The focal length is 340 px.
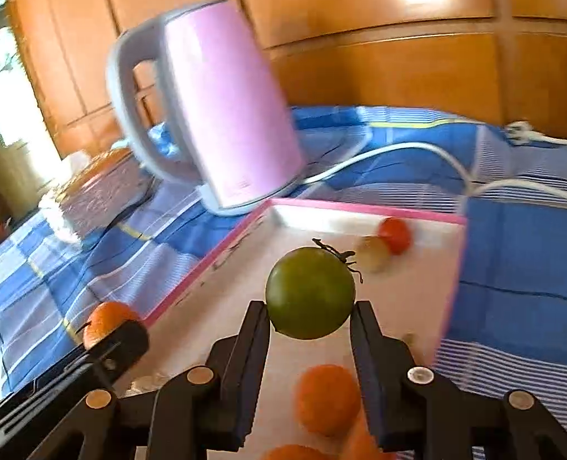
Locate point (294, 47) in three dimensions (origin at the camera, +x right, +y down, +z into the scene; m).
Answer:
(0.013, -0.278, 0.471)

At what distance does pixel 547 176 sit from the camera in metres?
0.27

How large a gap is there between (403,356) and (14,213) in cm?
439.2

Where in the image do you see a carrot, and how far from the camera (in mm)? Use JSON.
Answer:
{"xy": [350, 459], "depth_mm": 119}

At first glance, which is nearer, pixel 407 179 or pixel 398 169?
pixel 407 179

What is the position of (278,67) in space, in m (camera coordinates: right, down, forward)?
(-0.012, -0.261, 0.508)

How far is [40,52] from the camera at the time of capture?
0.90 m

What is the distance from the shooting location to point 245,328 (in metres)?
0.10

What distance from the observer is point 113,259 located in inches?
15.88

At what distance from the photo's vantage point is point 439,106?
40.6cm

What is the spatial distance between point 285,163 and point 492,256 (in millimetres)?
239

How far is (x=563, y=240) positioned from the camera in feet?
0.67

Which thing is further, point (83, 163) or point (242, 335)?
point (83, 163)

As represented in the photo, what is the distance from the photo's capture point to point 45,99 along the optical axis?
42.28 inches

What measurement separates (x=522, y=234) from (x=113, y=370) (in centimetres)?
28.5

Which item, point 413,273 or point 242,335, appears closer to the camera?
point 242,335

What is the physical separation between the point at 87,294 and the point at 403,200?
345mm

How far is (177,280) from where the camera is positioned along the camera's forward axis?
316 millimetres
